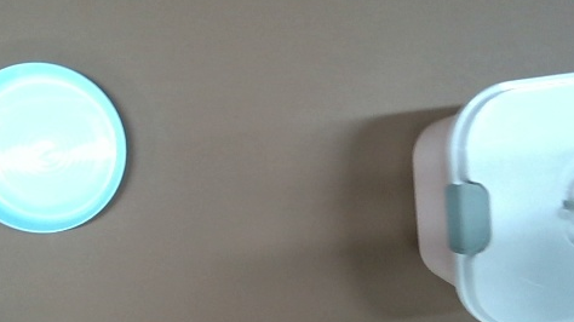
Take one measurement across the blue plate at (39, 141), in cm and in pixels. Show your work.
True span ~ 18.4 cm
Edges: (38, 63), (38, 231)
Apparent span = 231 - 63 = 168 px
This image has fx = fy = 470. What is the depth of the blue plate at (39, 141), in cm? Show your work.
Distance = focal length * true span / apparent span = 470 * 18.4 / 168 = 51.5 cm
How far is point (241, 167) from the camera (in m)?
0.554
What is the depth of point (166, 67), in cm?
53.2
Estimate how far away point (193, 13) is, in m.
0.528
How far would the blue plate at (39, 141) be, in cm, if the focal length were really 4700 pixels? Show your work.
Distance = focal length * true span / apparent span = 4700 * 18.4 / 168 = 514.8 cm
